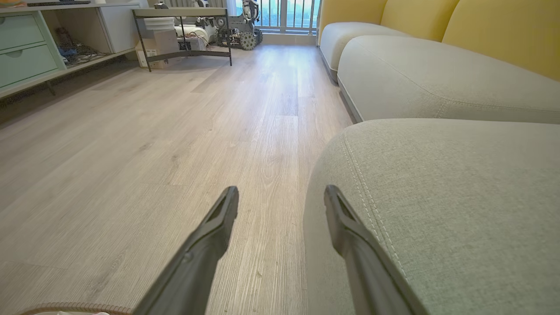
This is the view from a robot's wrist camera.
**Report the point-to-point distance between the spot at pixel (174, 171) and the seat at (438, 196).**
31.8 in.

**Quick one: depth of the seat at (438, 196)?**
8.1 in.

**Do you think the spot at pixel (203, 110) or the spot at pixel (52, 246) is closer to the camera?**
The spot at pixel (52, 246).

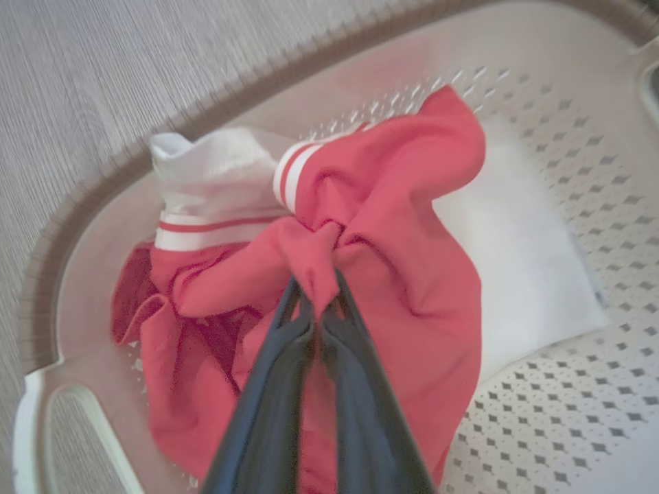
**Report the point-to-point distance between the spot at pixel (216, 254) and the basket at (576, 89).**
7.8 in.

**Quick one: depth of the basket at (576, 89)?**
6.5 in.

**Do you think the spot at pixel (504, 309) or the spot at pixel (106, 304) is closer to the camera?**
The spot at pixel (106, 304).

